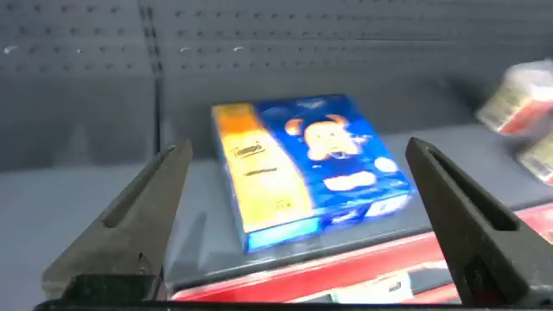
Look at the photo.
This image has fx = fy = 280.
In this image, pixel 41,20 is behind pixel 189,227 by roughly 6 cm.
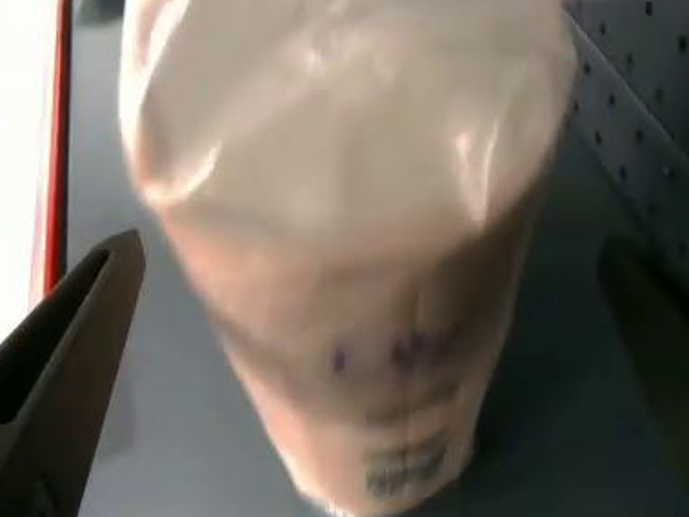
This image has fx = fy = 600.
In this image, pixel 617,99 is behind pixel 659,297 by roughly 21 cm.
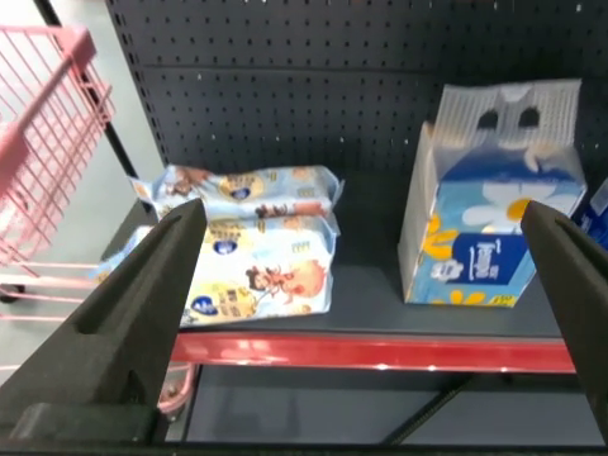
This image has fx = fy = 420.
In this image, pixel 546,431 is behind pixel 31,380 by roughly 72 cm.
